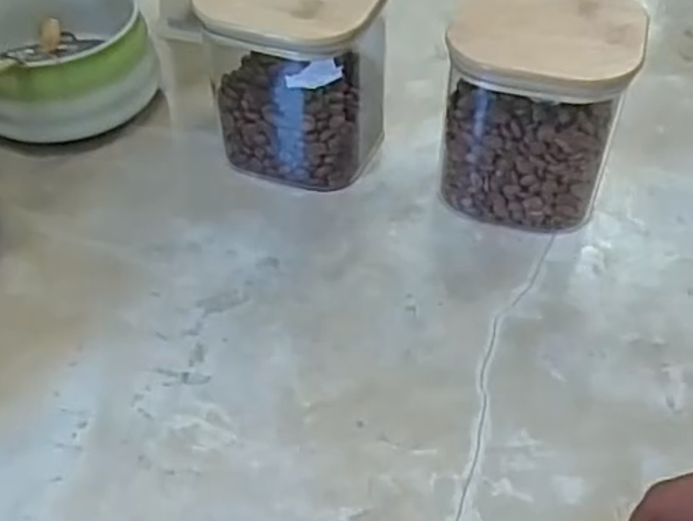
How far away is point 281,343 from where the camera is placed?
1.369 feet

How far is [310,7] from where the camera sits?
43.4cm

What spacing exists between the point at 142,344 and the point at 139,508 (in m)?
0.09

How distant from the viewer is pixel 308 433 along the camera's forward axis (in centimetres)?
38.2

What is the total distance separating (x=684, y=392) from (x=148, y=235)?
0.31 metres

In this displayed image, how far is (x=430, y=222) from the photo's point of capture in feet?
1.57

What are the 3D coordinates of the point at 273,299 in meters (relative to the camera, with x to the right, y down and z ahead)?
(-0.040, 0.021, 0.437)

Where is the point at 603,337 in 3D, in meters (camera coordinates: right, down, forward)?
(0.136, 0.041, 0.420)

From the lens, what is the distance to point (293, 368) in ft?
1.33

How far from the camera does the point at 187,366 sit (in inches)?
16.13

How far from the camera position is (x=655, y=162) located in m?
0.52

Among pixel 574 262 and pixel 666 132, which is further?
pixel 666 132

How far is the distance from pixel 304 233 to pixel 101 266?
0.12m

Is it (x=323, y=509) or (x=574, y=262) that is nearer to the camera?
(x=323, y=509)

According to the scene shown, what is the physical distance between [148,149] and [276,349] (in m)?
0.19

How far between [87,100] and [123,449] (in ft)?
0.79

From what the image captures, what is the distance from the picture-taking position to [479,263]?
45.6 cm

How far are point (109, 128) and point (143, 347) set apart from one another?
0.19 m

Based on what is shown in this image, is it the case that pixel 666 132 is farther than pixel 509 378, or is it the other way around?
pixel 666 132

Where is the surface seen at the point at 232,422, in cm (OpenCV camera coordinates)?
(-5.5, 7.9, 38.7)

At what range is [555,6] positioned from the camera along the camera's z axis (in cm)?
43.8

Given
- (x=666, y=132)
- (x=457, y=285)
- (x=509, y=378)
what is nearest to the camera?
(x=509, y=378)

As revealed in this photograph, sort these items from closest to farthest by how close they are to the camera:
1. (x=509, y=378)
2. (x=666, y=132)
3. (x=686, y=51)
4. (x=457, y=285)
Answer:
(x=509, y=378), (x=457, y=285), (x=666, y=132), (x=686, y=51)
